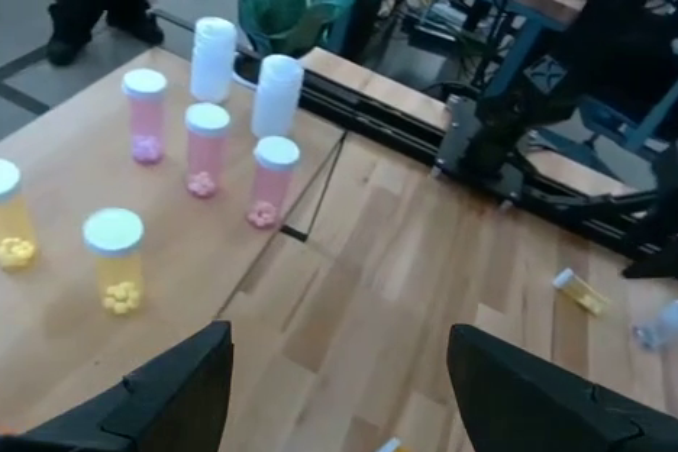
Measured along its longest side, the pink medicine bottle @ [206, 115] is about 6 cm.
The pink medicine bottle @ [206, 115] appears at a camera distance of 29 cm.
